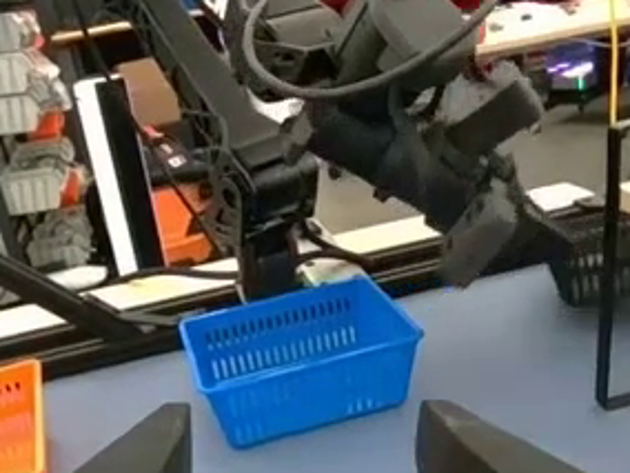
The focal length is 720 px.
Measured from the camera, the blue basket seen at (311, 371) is 17.9in away.
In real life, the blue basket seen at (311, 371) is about 6.5in long.
